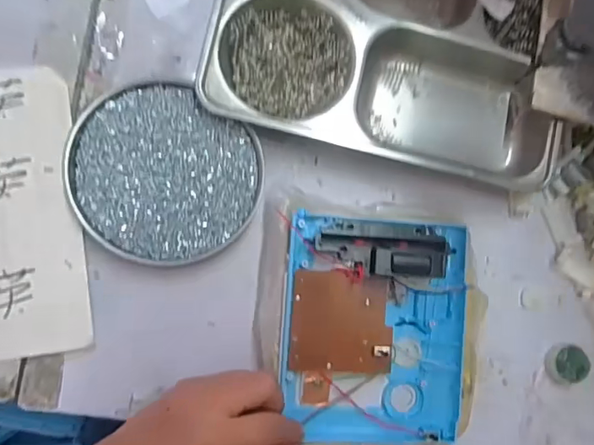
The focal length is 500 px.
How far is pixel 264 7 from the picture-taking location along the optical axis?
39.4 centimetres

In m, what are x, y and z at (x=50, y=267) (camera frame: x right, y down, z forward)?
(-0.175, 0.034, 0.385)

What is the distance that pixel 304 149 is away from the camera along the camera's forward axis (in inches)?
16.20

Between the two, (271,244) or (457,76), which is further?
(457,76)

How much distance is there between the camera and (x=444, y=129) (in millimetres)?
419

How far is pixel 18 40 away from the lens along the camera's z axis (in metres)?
0.409

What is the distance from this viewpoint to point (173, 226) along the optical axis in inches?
15.33

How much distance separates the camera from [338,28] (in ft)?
1.288

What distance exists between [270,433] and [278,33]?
0.964 ft

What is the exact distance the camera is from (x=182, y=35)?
41.8 centimetres

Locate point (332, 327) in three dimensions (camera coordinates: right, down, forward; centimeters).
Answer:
(2.7, 7.7, 35.7)

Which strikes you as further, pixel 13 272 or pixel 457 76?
pixel 457 76

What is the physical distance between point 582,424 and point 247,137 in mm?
369

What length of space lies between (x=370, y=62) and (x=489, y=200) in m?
0.154

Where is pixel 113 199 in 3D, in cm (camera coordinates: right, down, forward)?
(-13.0, -1.6, 38.5)

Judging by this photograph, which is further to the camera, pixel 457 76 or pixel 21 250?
pixel 457 76

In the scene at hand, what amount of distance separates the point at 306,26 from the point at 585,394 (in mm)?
384

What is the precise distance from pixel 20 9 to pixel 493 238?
0.409 metres

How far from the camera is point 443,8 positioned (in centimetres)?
43.2

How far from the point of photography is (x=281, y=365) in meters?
0.354

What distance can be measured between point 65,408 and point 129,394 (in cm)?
4.5
